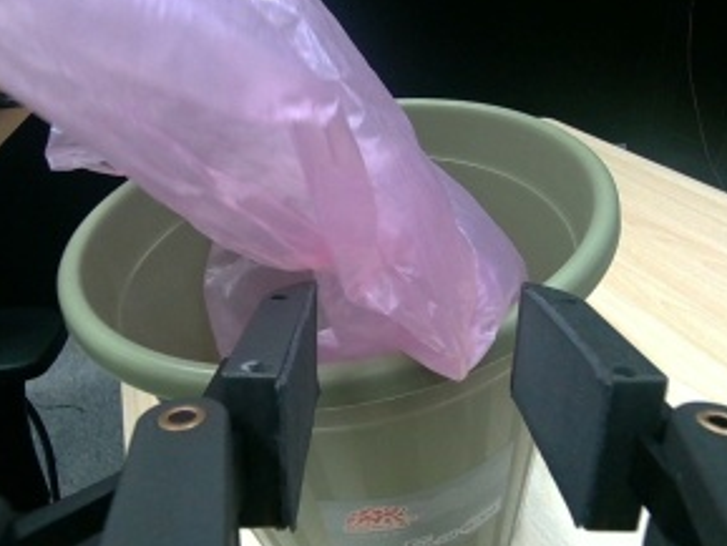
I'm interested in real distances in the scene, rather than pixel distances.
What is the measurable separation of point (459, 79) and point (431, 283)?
120.5 cm

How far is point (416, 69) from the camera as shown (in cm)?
117.4

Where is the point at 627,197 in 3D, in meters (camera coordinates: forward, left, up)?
(0.572, -0.277, 0.079)

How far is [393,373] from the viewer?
0.13 meters

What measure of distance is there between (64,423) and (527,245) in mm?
1371

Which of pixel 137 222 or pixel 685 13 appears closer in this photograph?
pixel 137 222

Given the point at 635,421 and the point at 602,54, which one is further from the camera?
the point at 602,54

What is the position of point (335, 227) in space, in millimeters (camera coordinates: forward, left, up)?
(122, 6, 10)

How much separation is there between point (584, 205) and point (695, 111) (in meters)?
1.53

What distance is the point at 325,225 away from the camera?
12.3 cm

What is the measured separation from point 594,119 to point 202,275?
1.45 metres

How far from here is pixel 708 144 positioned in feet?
4.83

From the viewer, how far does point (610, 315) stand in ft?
1.41

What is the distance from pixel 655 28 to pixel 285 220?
160.9 cm

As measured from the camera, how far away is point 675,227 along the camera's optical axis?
1.692ft

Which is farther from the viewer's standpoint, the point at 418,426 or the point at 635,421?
the point at 418,426

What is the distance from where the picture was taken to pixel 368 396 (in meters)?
0.13

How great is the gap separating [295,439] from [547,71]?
4.669ft

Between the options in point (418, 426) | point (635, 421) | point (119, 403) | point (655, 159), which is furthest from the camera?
point (655, 159)

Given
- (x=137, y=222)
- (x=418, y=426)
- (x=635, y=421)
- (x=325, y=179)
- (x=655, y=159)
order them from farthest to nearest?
(x=655, y=159), (x=137, y=222), (x=418, y=426), (x=325, y=179), (x=635, y=421)

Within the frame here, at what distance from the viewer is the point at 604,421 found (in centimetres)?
7.3

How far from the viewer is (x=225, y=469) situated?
60 millimetres

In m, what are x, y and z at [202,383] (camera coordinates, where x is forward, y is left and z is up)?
(0.142, 0.042, -0.029)
